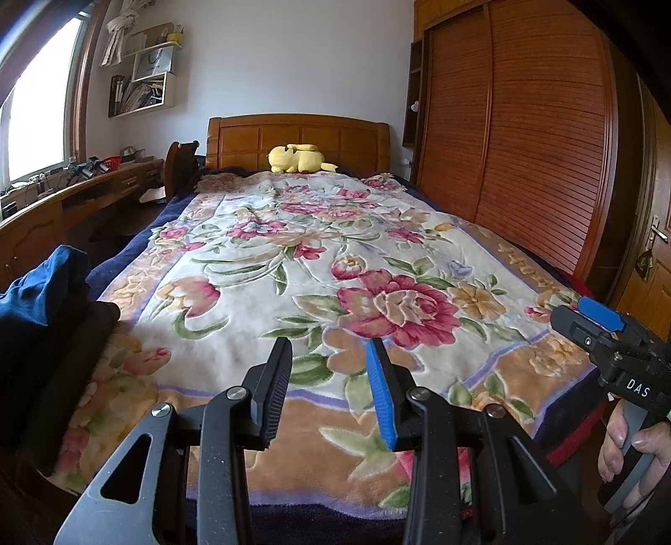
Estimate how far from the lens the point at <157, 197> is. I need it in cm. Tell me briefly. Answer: The point at <157, 197> sits 128.6 cm from the camera.
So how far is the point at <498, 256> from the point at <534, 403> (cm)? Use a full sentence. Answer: Taking depth into account, the point at <498, 256> and the point at <534, 403> are 55.5 cm apart.
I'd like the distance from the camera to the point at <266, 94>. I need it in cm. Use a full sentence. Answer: The camera's distance to the point at <266, 94> comes out to 152.8 cm.
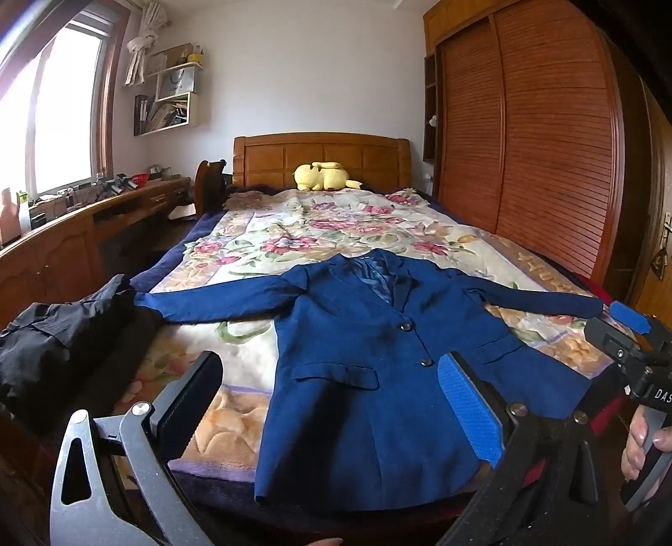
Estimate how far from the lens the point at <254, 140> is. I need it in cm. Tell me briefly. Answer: The point at <254, 140> sits 171.9 cm from the camera.
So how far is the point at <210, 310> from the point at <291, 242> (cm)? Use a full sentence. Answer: Taking depth into account, the point at <210, 310> and the point at <291, 242> are 47.8 cm apart.
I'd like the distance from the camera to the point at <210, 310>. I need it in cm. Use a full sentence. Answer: The camera's distance to the point at <210, 310> comes out to 50.0 cm.
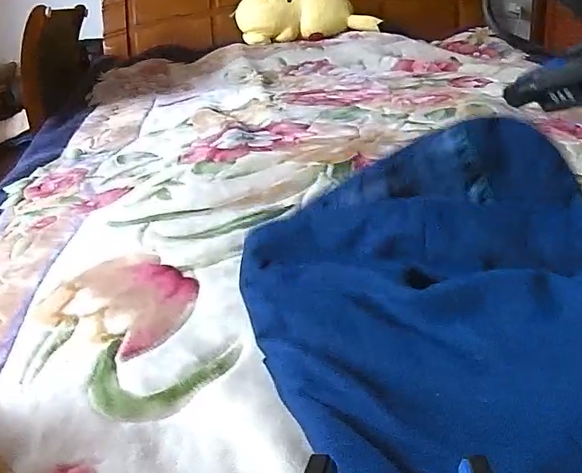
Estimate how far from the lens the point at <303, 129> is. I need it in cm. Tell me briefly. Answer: The point at <303, 129> sits 75.8 cm from the camera.
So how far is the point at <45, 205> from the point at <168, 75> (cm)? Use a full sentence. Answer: Taking depth into account, the point at <45, 205> and the point at <168, 75> are 86.9 cm apart.
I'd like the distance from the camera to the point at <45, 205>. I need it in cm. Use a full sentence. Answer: The camera's distance to the point at <45, 205> comes out to 63.8 cm.
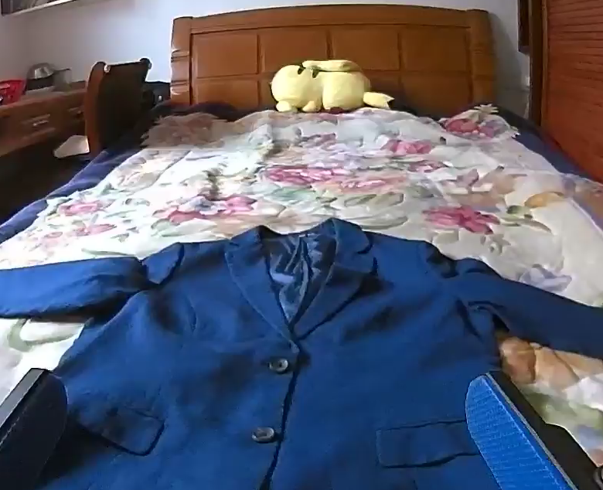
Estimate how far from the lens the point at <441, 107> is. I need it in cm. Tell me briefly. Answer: The point at <441, 107> sits 188.3 cm from the camera.
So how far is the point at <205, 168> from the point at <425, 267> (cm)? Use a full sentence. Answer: Taking depth into account, the point at <205, 168> and the point at <425, 267> are 81.4 cm apart.
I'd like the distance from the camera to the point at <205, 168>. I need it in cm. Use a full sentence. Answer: The camera's distance to the point at <205, 168> comes out to 128.5 cm.
